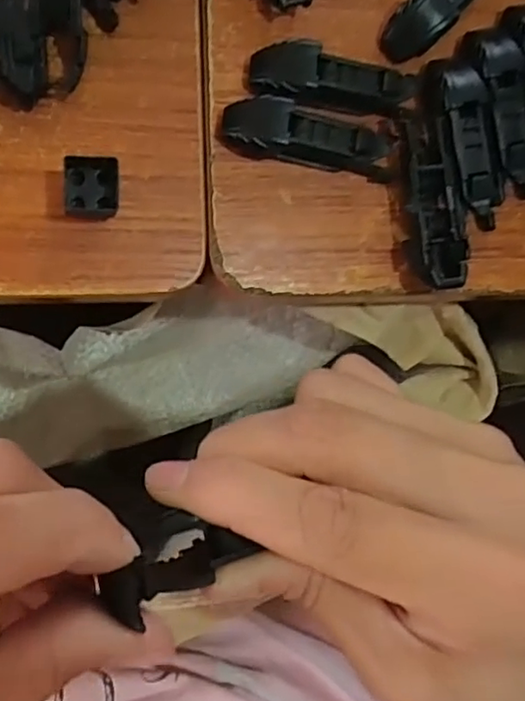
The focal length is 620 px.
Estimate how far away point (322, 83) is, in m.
0.241
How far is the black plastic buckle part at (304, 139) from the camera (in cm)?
24.7
